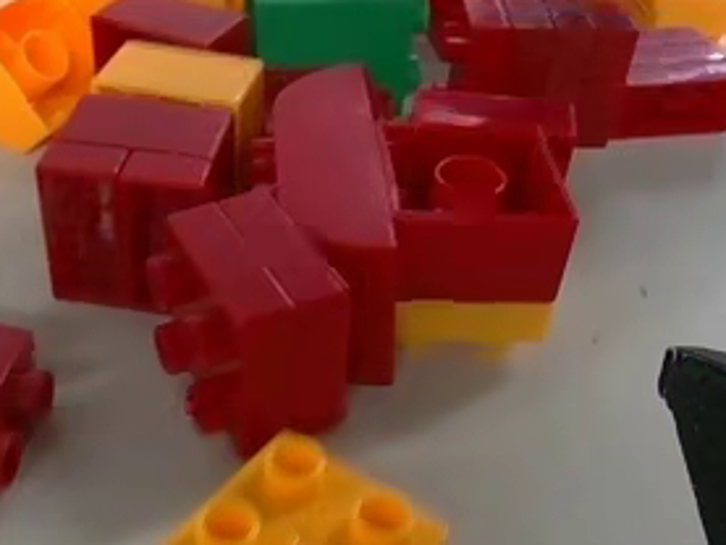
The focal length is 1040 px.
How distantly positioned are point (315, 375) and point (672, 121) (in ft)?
0.428

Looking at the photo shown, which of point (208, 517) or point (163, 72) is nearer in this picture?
point (208, 517)

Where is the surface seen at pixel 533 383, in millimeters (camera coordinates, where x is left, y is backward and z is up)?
(-31, -194, -21)

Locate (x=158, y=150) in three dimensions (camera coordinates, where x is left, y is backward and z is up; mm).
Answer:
(37, -188, 22)

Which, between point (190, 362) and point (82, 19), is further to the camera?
point (82, 19)

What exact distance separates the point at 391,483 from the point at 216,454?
0.030 meters

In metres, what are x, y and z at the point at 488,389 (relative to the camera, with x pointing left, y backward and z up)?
(-0.023, -0.193, -0.022)

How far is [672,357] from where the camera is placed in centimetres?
10.7

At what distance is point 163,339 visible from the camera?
169 mm

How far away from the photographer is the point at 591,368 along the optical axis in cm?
19.8

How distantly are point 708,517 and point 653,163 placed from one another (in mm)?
163

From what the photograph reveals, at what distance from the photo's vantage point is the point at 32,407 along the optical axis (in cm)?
17.1

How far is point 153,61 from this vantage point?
0.700 feet

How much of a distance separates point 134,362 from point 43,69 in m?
0.082

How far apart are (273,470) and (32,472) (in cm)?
4.6

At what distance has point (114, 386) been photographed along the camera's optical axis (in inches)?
7.36

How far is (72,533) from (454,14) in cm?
16.3

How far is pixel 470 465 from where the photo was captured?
0.177 m

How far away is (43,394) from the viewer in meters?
0.174

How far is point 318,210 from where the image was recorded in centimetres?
17.5
